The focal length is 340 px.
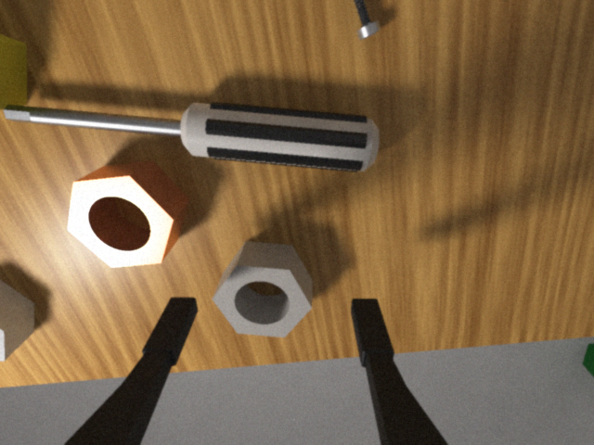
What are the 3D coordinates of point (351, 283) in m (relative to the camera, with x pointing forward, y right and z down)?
(0.166, 0.027, 0.030)

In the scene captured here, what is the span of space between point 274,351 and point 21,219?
0.466 feet

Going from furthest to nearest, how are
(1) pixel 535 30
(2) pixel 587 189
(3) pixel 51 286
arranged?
1. (3) pixel 51 286
2. (2) pixel 587 189
3. (1) pixel 535 30

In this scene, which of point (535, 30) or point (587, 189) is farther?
point (587, 189)

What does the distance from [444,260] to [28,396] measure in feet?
5.739

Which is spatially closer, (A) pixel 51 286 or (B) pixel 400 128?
(B) pixel 400 128

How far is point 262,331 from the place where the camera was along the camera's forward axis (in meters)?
0.156

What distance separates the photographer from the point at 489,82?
122 mm

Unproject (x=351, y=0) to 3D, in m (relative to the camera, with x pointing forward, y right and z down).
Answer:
(0.113, 0.018, -0.075)

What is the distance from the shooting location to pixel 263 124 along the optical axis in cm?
11.5

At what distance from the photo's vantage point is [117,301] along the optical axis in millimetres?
179

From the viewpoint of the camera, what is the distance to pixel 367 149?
0.116 metres

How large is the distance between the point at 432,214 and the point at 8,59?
17.3 cm

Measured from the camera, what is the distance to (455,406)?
4.038ft

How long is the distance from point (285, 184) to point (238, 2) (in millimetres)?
68

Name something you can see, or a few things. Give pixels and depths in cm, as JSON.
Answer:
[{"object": "screwdriver", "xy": [239, 133], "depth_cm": 11.5}, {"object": "nut", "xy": [260, 307], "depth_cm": 16.4}]

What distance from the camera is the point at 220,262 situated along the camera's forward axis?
16.4cm

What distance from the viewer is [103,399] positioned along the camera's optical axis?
4.295ft
